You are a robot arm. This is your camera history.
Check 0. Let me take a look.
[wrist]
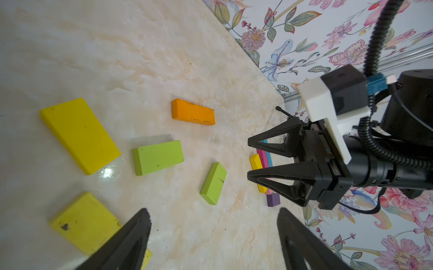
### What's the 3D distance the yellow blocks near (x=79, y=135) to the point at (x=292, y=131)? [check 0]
9.2 in.

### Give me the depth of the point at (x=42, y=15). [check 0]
5.5 in.

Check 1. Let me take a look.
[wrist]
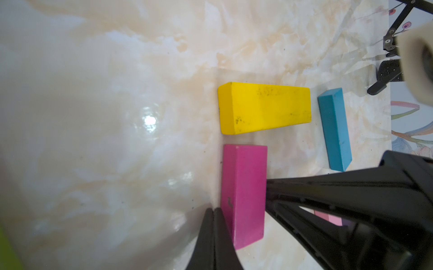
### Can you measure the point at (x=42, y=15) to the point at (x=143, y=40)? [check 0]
3.9 in.

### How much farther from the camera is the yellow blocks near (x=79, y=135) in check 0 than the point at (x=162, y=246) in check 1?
2.0 in.

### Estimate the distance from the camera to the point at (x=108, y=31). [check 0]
7.1 in.

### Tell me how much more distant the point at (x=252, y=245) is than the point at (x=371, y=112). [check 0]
7.7 in.

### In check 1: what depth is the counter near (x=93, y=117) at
2.6 in.

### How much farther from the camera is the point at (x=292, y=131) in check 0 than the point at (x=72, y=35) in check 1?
5.6 in.

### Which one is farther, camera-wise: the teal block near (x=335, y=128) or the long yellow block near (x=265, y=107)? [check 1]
The teal block.

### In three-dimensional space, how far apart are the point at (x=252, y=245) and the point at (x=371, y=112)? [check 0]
12.5 in.

